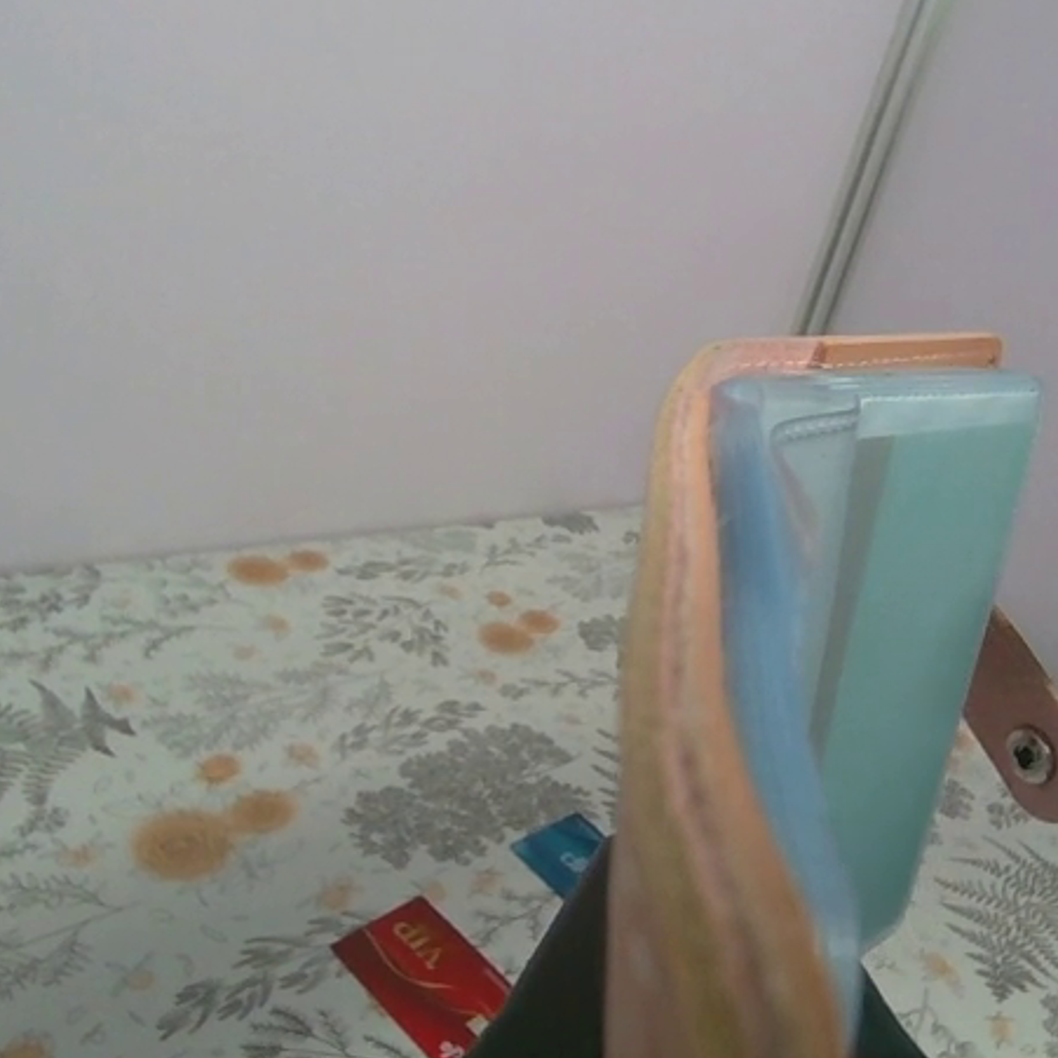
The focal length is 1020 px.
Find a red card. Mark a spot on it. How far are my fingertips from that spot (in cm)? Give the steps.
Where the fingertips would meet: pixel (696, 890), depth ~ 9.5 cm
Red card: pixel (418, 972), depth ~ 45.9 cm
Ahead = object depth - fingertip depth = 45.9 - 9.5 = 36.4 cm
Right of the fingertips ~ -11.9 cm
Down from the fingertips ~ 17.0 cm
Total distance = sqrt(ahead**2 + right**2 + down**2) = sqrt(36.4**2 + (-11.9)**2 + 17.0**2) = 41.9 cm
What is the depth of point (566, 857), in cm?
55.1
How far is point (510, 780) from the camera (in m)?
0.595
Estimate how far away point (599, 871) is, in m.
0.083
